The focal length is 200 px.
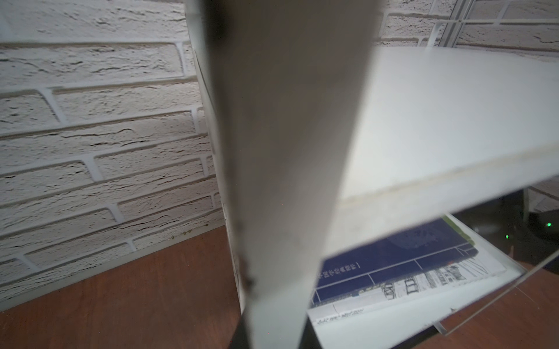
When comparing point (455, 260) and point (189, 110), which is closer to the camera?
point (455, 260)

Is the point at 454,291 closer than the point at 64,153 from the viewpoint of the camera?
Yes

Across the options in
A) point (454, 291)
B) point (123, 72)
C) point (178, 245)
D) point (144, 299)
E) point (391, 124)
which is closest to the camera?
point (391, 124)

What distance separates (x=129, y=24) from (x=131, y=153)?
0.175 meters

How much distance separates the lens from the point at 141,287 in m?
0.354

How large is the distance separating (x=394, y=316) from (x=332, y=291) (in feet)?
0.158

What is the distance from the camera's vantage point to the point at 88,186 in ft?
1.061

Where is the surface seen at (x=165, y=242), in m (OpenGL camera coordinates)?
(-0.238, -0.130, -0.427)

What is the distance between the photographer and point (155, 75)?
296 mm

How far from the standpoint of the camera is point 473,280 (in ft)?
0.534

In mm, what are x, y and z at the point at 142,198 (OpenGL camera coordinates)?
(-256, -35, -378)

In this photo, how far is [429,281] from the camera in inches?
6.40

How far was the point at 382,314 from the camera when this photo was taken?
0.504 feet

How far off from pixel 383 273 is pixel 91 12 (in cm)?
41.9

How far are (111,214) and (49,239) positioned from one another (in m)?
0.094

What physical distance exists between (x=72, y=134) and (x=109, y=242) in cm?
21.0

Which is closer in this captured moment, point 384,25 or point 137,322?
point 137,322

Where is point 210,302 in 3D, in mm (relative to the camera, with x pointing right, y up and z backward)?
(-111, -198, -336)

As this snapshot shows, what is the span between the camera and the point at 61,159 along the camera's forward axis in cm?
28.9

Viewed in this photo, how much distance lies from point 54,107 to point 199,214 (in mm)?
284

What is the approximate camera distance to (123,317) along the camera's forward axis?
31.7cm

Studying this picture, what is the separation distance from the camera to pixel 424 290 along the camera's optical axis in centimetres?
16.0

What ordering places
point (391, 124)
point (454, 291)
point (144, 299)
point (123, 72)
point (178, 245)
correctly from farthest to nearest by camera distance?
point (178, 245), point (144, 299), point (123, 72), point (454, 291), point (391, 124)
